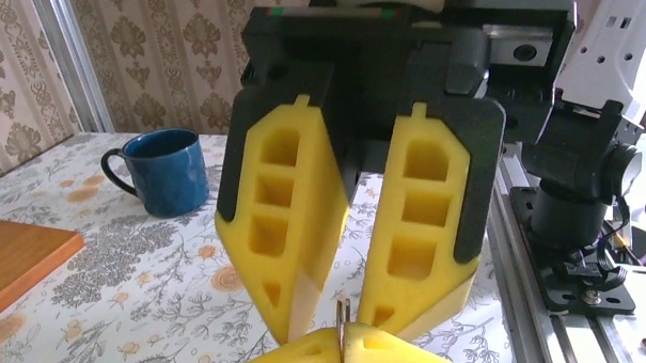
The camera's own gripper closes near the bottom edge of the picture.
Compared with the jaws, is the blue mug on the left or the right? -> left
would 200 millimetres of forward travel leave the gripper short of the blue mug
Write 1 for yes and 0 for no. -> 1
